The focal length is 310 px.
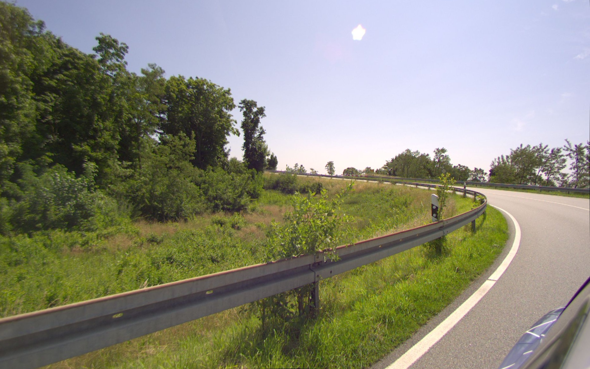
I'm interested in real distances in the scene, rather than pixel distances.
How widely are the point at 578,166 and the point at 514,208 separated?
29.1m

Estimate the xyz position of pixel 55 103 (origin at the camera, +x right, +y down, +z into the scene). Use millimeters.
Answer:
(-21254, -6764, 27545)

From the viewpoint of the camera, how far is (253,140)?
53917 mm

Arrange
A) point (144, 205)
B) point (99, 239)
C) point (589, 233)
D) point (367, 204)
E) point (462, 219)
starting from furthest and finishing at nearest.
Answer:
point (367, 204), point (144, 205), point (99, 239), point (589, 233), point (462, 219)

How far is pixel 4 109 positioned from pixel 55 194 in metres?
5.84

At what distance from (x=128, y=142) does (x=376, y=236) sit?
34430 mm

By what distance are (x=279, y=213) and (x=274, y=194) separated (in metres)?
23.2

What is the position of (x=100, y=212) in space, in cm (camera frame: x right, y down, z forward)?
(-1292, 201, 2068)

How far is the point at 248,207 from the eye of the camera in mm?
31946

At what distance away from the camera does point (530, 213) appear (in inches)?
557

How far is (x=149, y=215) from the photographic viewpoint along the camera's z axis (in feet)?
80.3

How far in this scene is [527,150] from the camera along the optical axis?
39384mm

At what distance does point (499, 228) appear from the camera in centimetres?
912

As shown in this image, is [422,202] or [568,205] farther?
[422,202]

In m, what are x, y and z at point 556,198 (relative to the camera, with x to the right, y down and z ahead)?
(19.81, 1.23, 22.73)

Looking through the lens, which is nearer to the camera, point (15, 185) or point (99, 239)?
point (99, 239)

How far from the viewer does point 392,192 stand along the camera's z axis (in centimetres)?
3909

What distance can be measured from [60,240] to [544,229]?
19.8 m

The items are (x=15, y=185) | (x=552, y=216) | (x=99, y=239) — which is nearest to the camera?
(x=552, y=216)

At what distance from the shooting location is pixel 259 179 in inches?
1857

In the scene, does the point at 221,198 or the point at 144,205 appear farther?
the point at 221,198

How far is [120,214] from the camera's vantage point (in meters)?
21.5

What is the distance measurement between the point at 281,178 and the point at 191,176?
46981 mm
